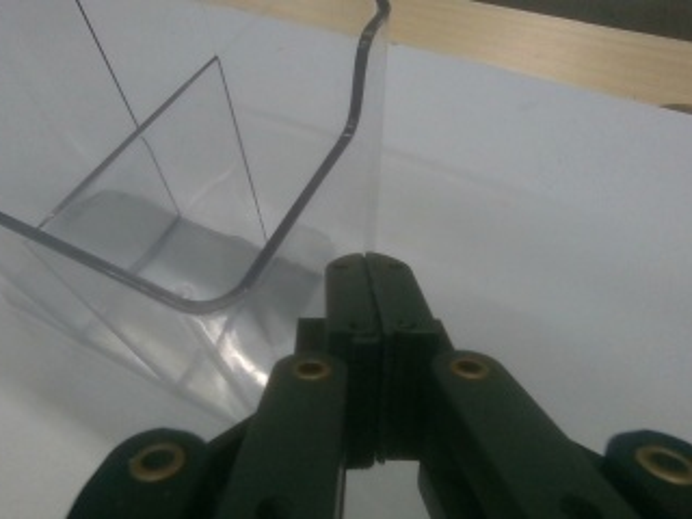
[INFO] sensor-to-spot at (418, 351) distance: 7.6 cm
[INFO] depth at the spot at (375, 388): 7.7 cm
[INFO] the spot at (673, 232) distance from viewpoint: 17.7 cm
